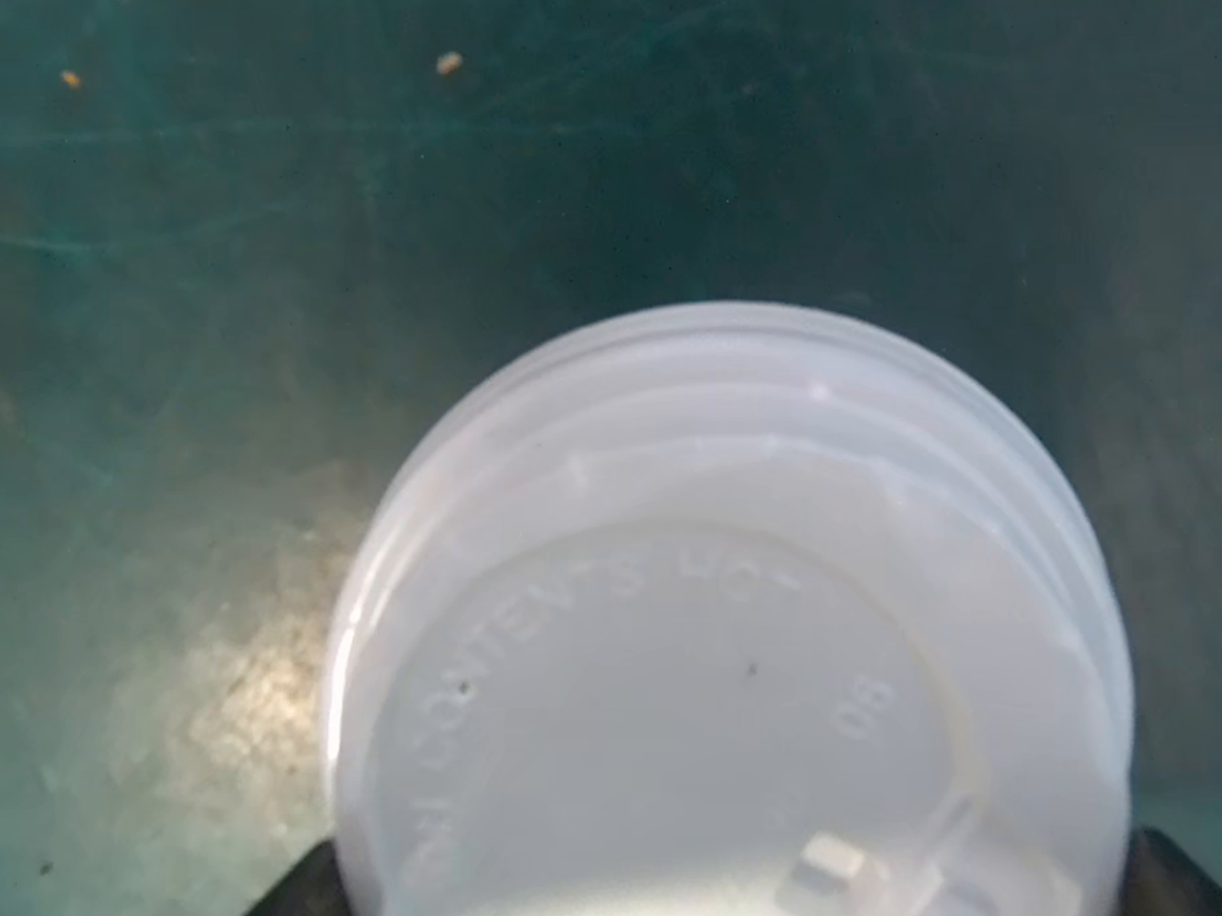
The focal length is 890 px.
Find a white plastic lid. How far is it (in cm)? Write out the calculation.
Location: (730, 688)
Endpoints: (327, 777), (1129, 708)
Size in pixels = sqrt((1129 - 327)^2 + (777 - 708)^2) = 805 px
Physical size: about 7.9 cm
Distance = focal length * physical size / size in pixels = 890 * 7.9 / 805 = 8.7 cm
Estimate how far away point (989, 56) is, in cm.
9.2
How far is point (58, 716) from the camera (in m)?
0.109
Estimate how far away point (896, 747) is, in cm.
8.4
